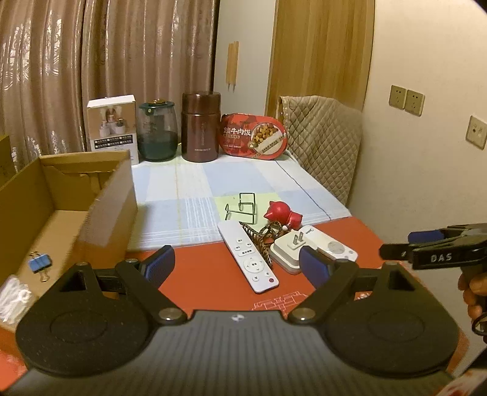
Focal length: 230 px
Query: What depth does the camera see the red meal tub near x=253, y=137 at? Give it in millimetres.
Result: 666 mm.
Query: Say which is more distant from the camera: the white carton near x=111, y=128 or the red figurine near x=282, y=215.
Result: The white carton.
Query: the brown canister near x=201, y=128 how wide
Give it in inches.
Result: 4.1 in or so.
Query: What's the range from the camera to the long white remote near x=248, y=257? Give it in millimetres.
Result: 331 mm, roughly.
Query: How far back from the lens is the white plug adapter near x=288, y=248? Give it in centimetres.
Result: Roughly 33.2 cm from the viewpoint.
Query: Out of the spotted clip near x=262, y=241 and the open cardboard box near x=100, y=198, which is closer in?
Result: Should be the open cardboard box.
